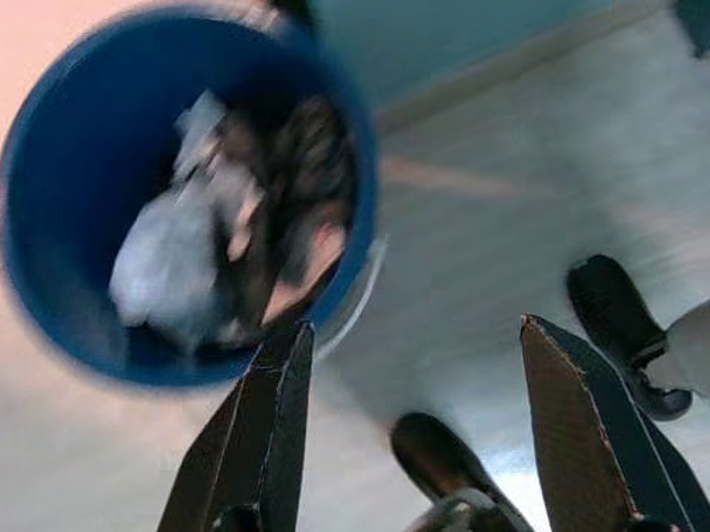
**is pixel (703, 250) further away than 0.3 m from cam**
Yep.

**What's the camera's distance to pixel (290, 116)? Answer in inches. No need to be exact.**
Around 21 in.

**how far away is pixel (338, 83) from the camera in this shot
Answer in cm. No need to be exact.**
Around 46 cm.

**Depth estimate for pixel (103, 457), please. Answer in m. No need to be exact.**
Around 0.66 m.

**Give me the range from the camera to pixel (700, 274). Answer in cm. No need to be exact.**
Around 67 cm.

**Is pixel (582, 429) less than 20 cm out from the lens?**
Yep.

